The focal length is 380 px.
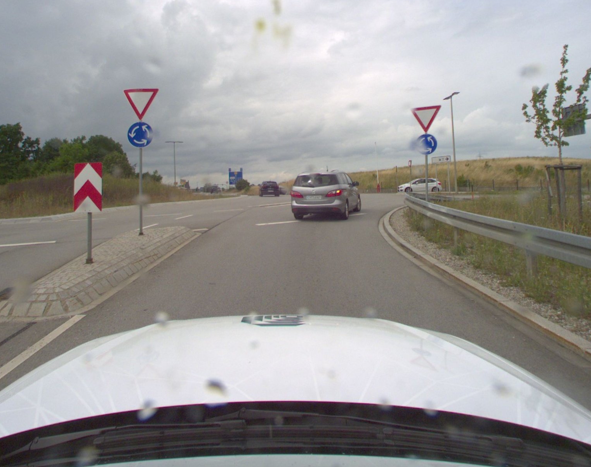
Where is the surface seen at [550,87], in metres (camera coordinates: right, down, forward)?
(7.05, -4.03, 10.49)

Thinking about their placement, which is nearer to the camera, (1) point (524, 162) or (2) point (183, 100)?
(2) point (183, 100)

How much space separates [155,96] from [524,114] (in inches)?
409

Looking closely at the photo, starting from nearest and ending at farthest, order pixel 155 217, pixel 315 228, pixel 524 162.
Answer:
pixel 315 228 → pixel 155 217 → pixel 524 162

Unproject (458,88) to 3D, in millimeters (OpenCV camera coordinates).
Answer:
(4475, -3968, 10276)

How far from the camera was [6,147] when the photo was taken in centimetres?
6143

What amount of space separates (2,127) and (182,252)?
7663cm

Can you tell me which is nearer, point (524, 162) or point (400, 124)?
point (400, 124)

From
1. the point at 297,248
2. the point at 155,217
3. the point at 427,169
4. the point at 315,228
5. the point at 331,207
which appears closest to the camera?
the point at 297,248

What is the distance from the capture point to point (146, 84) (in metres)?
8.08

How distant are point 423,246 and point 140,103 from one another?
6.69 metres

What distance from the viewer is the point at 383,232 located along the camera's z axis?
951 cm

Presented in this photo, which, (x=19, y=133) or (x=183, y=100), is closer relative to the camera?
(x=183, y=100)

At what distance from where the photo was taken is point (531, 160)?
63.0 m

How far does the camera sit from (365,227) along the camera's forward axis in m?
10.3

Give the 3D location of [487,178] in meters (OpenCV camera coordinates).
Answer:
(25.98, -7.68, 52.99)

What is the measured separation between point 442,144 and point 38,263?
1034 centimetres

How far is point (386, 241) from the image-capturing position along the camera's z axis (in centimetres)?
827

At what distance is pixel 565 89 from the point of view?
34.0ft

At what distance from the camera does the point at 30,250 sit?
25.7 feet

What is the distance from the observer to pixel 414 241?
26.7 ft

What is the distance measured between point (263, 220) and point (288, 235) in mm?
2995

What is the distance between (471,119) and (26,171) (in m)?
63.6
